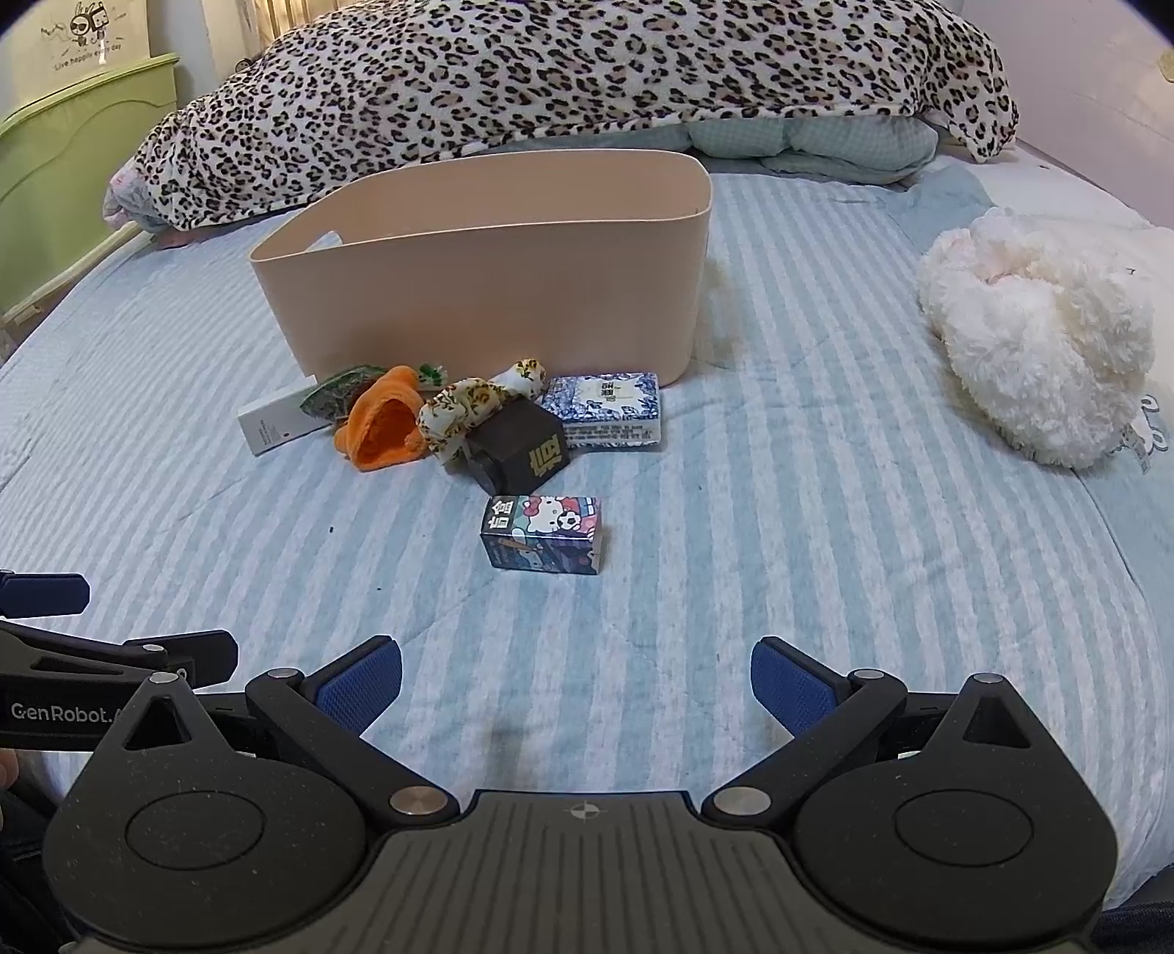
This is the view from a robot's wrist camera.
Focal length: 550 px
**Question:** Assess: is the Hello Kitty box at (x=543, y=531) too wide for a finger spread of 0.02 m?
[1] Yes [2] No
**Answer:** 1

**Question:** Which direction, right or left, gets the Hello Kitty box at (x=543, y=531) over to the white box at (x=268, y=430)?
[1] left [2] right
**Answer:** 1

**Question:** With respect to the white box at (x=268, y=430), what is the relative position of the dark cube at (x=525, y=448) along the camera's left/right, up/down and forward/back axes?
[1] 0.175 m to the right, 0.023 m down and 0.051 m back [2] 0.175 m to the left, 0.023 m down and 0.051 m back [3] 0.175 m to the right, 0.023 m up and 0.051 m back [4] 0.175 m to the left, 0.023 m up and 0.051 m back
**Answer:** 1

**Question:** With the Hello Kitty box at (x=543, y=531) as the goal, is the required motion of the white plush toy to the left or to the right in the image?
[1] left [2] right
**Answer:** 1

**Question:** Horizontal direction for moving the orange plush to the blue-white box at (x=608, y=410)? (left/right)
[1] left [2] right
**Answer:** 2

